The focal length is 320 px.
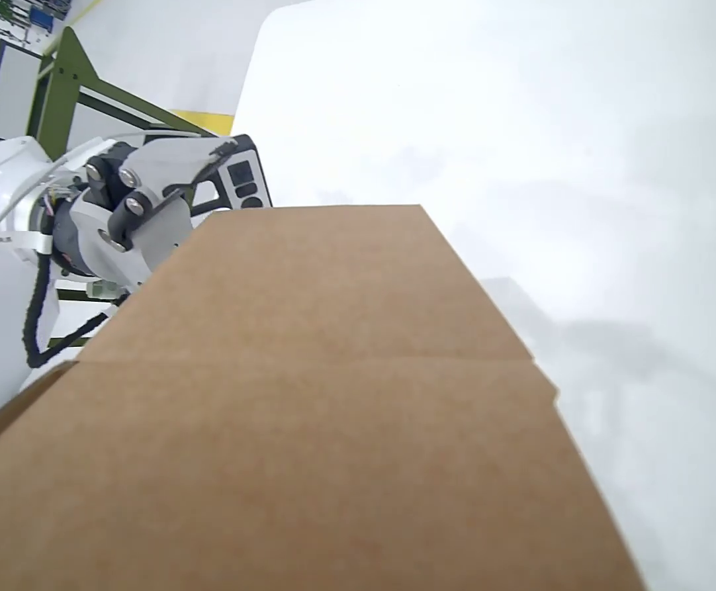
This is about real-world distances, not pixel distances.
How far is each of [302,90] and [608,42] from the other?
0.301 metres

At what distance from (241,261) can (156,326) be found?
37 mm

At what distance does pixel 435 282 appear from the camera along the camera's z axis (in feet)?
0.324

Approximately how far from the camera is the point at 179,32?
2026mm

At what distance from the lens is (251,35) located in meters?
1.566

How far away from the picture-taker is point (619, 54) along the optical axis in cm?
20.6

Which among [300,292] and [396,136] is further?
[396,136]

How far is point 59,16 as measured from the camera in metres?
3.458

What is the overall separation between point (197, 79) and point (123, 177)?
232.6 cm

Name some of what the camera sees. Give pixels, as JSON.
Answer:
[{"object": "carton", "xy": [326, 418]}]

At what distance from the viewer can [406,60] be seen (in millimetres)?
295

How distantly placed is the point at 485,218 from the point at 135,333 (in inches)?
9.76

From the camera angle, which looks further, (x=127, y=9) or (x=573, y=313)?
(x=127, y=9)

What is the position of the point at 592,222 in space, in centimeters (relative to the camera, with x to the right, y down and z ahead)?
(15.4, -4.8, 21.7)

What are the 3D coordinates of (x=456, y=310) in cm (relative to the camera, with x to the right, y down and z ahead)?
(2.5, 0.4, 8.7)

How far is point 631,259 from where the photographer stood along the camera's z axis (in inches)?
8.06

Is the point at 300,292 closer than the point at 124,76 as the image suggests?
Yes

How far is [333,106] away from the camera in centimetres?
34.6
